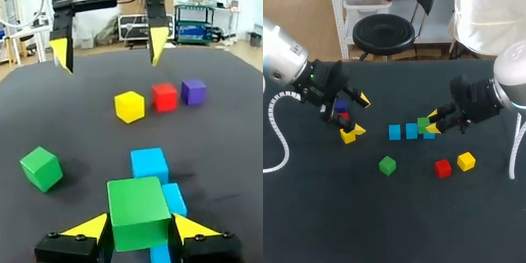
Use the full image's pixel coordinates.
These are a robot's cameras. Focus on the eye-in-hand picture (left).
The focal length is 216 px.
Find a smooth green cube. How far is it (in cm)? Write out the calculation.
Location: (139, 213)
Edges: (110, 217), (169, 210)
Size in pixels = √((169 − 110)² + (217 − 210)²) = 59 px
Physical size ≈ 2.8 cm
Depth = focal length × physical size ÷ size in pixels = 216 × 2.8 ÷ 59 = 10.3 cm
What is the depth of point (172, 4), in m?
3.258
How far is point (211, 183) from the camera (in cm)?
20.8
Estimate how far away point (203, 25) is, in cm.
363.4
